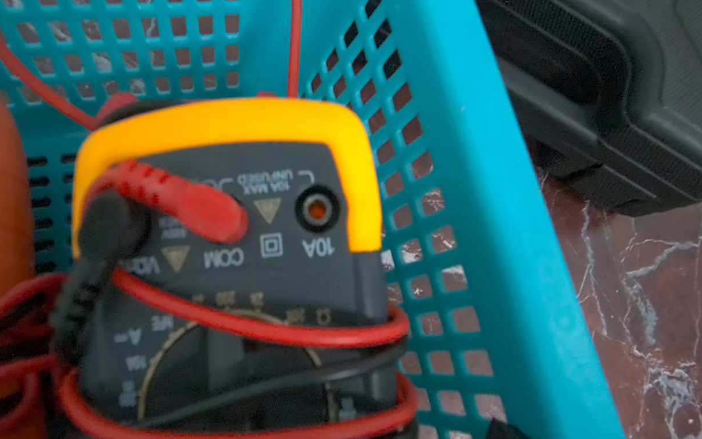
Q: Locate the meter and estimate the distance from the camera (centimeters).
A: (x=291, y=280), 7.5 cm
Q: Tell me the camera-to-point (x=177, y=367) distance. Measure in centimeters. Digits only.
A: 7.0
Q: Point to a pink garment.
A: No pink garment in view
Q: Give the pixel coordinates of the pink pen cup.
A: Not found
